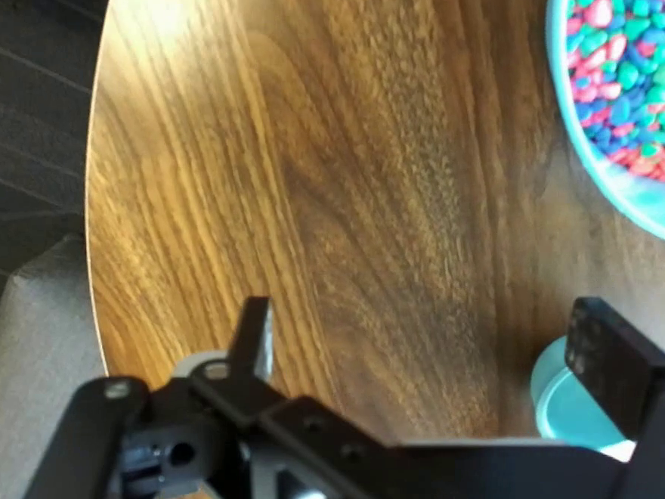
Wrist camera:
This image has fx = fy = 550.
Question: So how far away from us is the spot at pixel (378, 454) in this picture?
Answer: 8.4 centimetres

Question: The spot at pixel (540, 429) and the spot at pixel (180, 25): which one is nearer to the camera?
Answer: the spot at pixel (180, 25)

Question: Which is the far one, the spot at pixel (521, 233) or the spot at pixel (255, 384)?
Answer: the spot at pixel (521, 233)

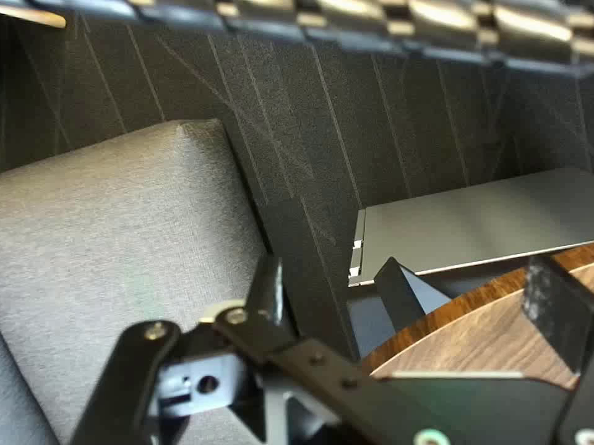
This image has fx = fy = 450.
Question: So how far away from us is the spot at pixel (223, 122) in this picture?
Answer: 136.5 centimetres

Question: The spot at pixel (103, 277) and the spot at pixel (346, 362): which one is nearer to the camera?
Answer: the spot at pixel (346, 362)

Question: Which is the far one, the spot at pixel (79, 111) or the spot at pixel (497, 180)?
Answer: the spot at pixel (79, 111)

